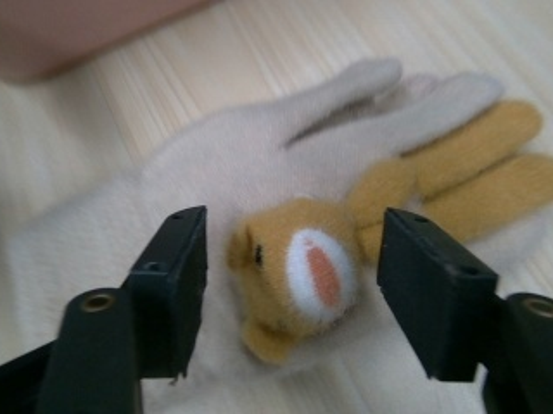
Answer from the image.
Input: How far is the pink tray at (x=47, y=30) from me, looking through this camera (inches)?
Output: Approx. 6.2 in
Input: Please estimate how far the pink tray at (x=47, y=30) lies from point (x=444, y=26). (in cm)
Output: Approx. 18.8 cm
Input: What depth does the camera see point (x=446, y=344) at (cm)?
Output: Approx. 7.1 cm
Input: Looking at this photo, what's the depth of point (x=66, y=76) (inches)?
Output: Approx. 7.1 in
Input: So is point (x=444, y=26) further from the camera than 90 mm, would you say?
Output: Yes
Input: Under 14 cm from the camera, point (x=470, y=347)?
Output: Yes
